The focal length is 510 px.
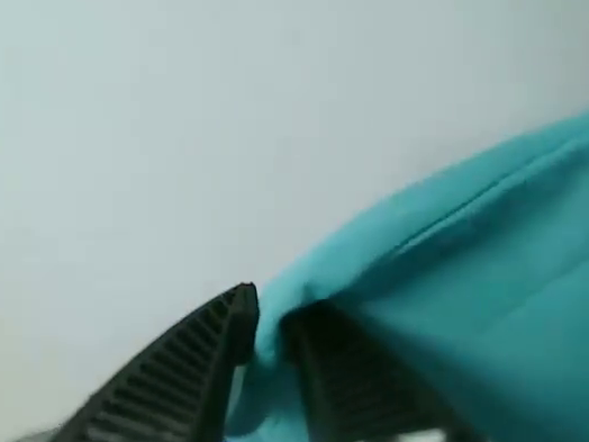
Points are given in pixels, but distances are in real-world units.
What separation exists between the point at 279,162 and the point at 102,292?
0.218 m

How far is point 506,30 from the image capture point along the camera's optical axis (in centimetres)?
43.0

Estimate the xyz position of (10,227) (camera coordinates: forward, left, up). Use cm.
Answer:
(45.6, 25.5, -0.6)

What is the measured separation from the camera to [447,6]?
1.350ft

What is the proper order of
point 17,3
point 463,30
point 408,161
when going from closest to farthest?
1. point 17,3
2. point 463,30
3. point 408,161

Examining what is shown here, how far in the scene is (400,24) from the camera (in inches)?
16.26

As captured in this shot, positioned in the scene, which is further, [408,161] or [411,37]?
[408,161]

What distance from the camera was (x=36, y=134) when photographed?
41.9 cm

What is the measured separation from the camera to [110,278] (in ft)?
1.620

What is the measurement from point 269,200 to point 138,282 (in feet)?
0.506

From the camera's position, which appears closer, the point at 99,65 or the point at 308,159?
the point at 99,65

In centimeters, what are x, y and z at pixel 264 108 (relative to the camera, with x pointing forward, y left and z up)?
(43.2, 2.5, 9.6)

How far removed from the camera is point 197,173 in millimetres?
453

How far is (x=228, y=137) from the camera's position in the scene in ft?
1.444

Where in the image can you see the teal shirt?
(495, 277)

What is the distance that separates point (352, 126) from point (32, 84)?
0.267 m

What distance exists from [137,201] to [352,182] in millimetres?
199

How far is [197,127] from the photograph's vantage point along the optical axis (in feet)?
1.419
